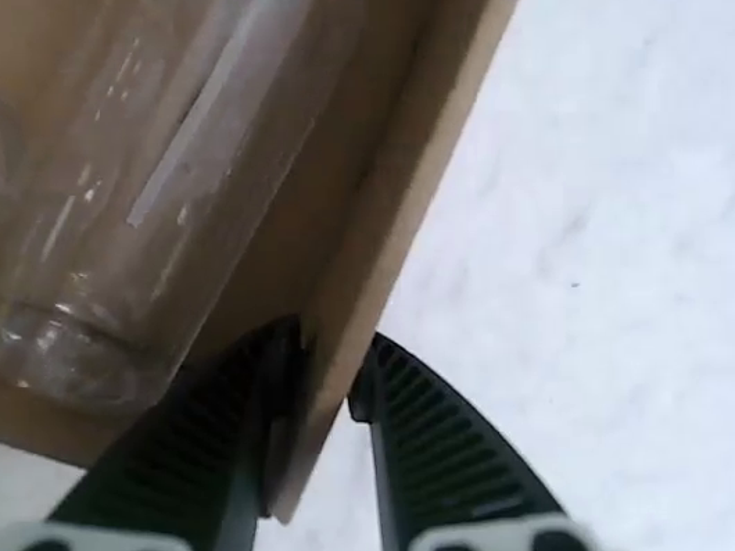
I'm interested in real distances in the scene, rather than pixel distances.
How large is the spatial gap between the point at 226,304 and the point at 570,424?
93 millimetres

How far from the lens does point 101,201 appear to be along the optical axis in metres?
0.135

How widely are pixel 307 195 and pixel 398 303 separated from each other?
0.113 feet

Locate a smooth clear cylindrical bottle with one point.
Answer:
(165, 151)

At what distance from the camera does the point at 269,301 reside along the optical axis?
0.151 m

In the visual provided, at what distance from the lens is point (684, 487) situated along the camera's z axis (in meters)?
0.169

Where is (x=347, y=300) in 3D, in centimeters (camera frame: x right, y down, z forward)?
(-0.4, 0.5, 11.8)

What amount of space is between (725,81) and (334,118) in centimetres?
9.8

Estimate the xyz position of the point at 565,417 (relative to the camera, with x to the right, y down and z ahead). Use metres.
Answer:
(0.051, 0.036, 0.162)

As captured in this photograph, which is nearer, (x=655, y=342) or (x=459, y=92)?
(x=459, y=92)

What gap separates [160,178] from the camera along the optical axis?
0.442 ft

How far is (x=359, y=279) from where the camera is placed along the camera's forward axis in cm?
11.5

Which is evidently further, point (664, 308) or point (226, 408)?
point (664, 308)

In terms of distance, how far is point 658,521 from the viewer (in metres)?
0.169

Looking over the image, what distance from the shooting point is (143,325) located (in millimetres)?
143

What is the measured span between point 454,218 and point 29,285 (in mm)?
98

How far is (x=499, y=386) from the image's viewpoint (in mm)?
160
